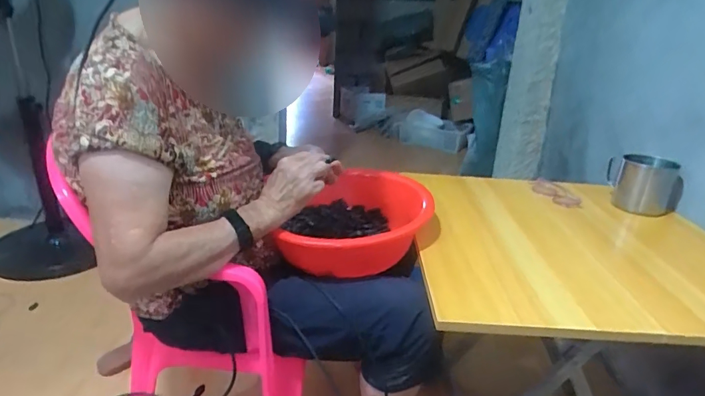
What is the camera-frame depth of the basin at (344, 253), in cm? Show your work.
Edges: (276, 230), (419, 230)
Actual size parallel to the image plane ≈ 26.9 cm
Size in the image = 419 − 276 = 143 px
Focal length ≈ 460 px
Distance = focal length × actual size ÷ size in the image = 460 × 26.9 ÷ 143 = 86.5 cm
